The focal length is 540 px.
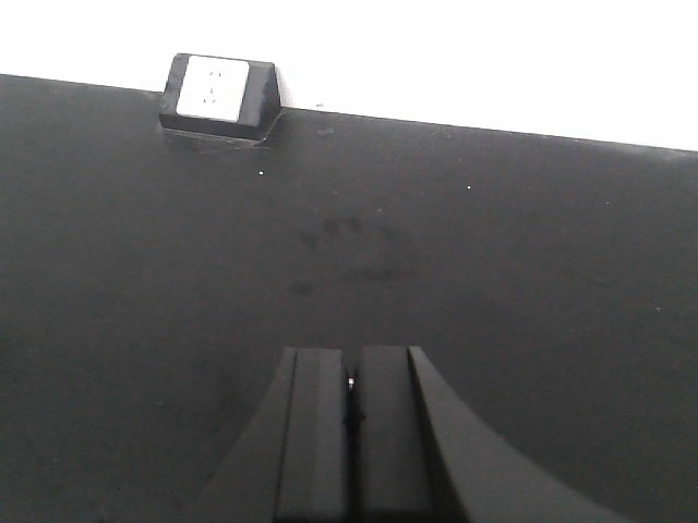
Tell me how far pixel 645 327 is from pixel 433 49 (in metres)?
0.409

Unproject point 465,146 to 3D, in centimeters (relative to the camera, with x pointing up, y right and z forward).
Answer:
(13.3, 15.6, 72.6)

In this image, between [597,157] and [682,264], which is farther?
[597,157]

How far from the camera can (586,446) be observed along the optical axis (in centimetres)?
43.8

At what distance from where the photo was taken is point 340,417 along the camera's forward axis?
0.092 m

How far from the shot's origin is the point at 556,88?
0.690 meters

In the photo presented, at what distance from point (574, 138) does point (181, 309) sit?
21.68 inches

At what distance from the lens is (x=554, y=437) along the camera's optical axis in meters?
0.443

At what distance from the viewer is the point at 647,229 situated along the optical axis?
612mm

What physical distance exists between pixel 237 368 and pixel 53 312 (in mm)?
200

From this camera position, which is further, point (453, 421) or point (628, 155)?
point (628, 155)

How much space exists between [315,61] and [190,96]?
179mm

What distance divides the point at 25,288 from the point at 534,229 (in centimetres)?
54.7

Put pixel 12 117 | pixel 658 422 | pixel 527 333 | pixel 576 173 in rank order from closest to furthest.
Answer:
1. pixel 658 422
2. pixel 527 333
3. pixel 576 173
4. pixel 12 117

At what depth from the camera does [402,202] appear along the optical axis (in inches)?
25.49

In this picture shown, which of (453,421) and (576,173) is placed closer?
(453,421)

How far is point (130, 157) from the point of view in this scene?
2.350ft

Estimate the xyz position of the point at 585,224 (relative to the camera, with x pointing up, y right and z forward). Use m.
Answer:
(0.024, 0.268, 0.617)

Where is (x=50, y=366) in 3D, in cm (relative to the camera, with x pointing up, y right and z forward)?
(-10.9, -26.8, 49.0)

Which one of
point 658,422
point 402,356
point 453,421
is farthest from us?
point 658,422

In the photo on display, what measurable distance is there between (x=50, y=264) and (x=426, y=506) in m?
0.601

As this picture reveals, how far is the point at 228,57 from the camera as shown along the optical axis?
2.504 ft

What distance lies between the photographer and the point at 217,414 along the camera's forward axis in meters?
0.454
